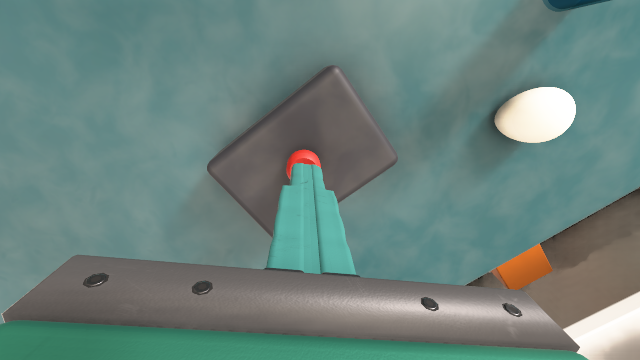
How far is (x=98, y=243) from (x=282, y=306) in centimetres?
33.9

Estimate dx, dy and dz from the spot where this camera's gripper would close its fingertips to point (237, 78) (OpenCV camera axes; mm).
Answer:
(-64, -91, 43)

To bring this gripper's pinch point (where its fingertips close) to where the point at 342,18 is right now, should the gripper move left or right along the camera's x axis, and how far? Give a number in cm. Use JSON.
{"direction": "right", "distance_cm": 3.0}

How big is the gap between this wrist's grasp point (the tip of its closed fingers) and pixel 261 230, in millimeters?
130

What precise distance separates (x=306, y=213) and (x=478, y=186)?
25.1cm

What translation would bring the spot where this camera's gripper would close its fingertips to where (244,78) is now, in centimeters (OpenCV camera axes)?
(-5.8, -9.1, 4.3)

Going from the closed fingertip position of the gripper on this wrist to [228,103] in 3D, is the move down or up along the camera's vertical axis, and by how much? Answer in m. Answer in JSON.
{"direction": "up", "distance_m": 0.071}

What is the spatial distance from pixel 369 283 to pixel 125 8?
0.933ft

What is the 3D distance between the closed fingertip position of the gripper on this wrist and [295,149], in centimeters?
3.2

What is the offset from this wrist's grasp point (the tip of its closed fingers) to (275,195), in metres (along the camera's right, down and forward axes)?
(-0.028, 0.014, 0.033)

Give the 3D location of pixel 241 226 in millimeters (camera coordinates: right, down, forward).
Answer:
(-87, 52, 308)

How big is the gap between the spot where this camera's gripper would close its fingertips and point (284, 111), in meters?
0.056

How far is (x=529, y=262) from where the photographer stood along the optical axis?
0.532 meters

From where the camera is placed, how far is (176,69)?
9.65 inches

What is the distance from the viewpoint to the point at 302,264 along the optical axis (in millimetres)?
97

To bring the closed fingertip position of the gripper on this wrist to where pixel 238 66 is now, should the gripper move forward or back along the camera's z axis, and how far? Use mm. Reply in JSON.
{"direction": "forward", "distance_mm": 39}

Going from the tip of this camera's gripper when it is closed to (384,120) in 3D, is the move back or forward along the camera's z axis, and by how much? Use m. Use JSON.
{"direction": "forward", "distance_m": 0.065}

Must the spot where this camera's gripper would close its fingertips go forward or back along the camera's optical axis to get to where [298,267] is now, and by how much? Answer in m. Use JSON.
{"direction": "back", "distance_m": 0.113}

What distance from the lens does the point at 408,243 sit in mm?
329

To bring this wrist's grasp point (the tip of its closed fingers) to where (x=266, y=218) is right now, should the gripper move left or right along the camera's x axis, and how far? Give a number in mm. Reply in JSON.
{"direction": "left", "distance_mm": 37}
